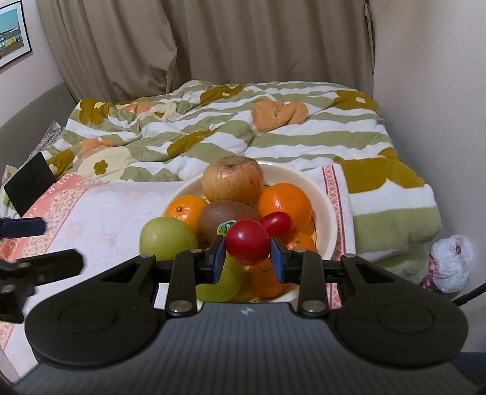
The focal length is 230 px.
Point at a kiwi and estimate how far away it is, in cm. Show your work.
Location: (220, 211)
Endpoints: (200, 228), (247, 206)
Size in pixels = √((247 − 200)² + (228 − 206)²) = 52 px
Physical size ≈ 5.1 cm
Depth = focal length × physical size ÷ size in pixels = 230 × 5.1 ÷ 52 = 22.6 cm
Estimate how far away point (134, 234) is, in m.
0.288
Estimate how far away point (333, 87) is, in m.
0.984
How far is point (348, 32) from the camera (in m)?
0.941
